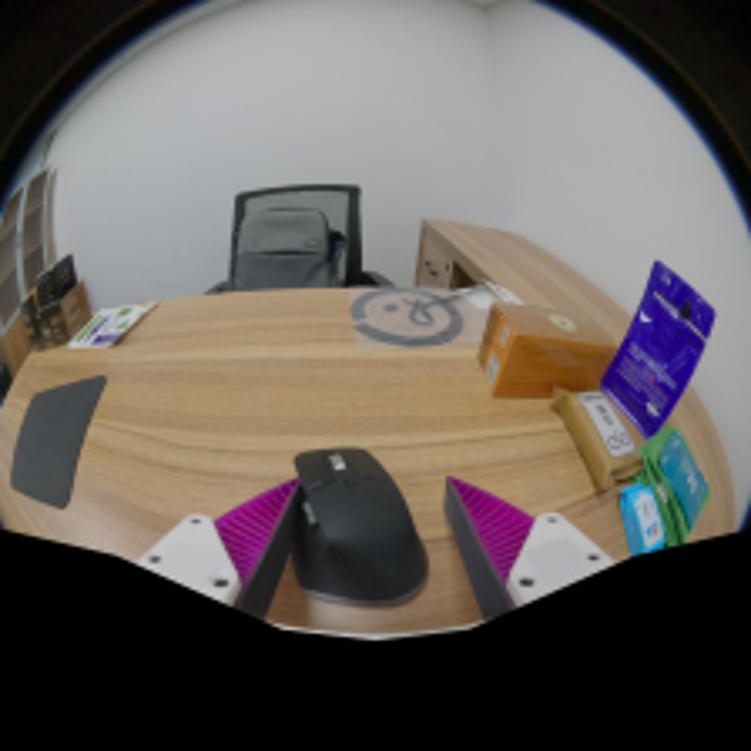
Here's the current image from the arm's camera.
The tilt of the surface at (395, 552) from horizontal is 51°.
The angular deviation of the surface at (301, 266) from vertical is 32°.
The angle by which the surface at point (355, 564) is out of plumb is 34°.
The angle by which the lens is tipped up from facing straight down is 50°.
